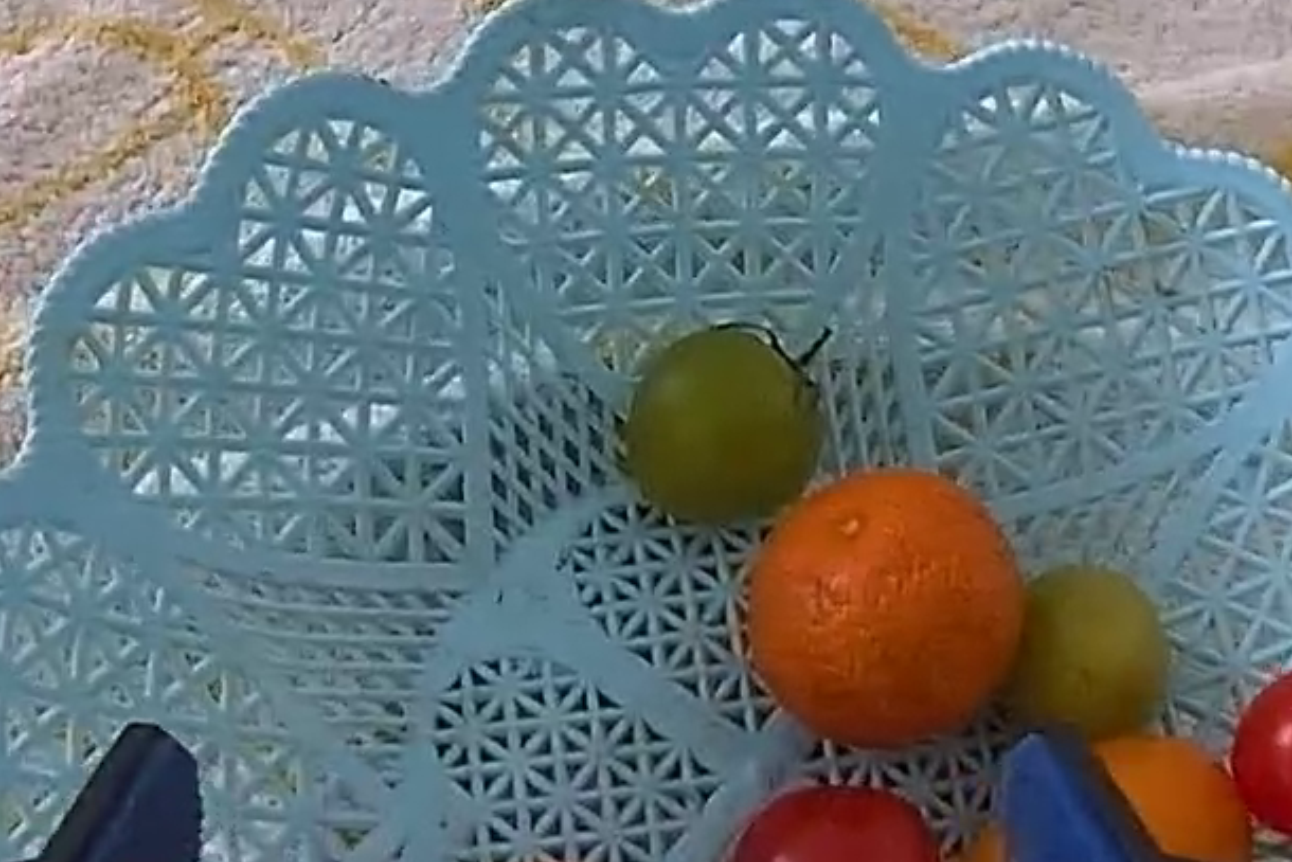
If the smaller yellow-green tomato near (1085, 644) tows the large orange near (884, 604) behind it, which way is the pair heading in the image, right or left?
right
After turning this image 90 degrees to the left, is the light blue lattice basket near (265, 375) in the bottom or top half?
bottom
From the camera's view, which side of the green tomato near (719, 422) faces away from the smaller yellow-green tomato near (1085, 644), left or right, so a sideways reach there won't hit the smaller yellow-green tomato near (1085, 644)?
left
